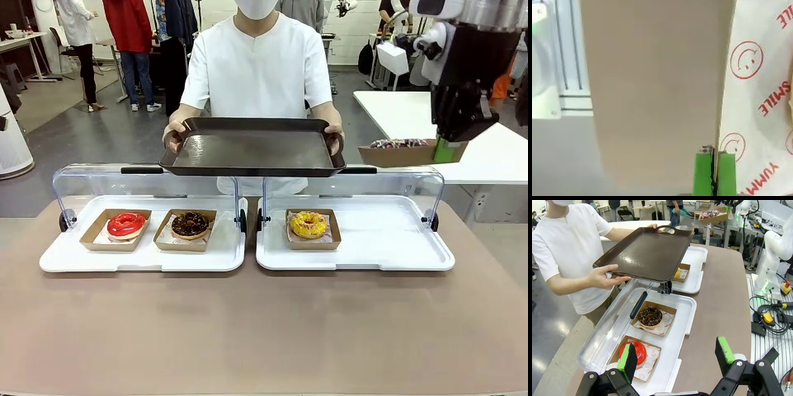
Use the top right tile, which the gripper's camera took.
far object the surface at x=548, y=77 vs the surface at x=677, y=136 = surface at x=548, y=77
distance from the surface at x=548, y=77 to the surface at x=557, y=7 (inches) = 5.6
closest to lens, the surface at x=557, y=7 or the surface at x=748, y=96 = surface at x=748, y=96
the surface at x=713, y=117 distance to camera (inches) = 20.8
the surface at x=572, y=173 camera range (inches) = 69.5
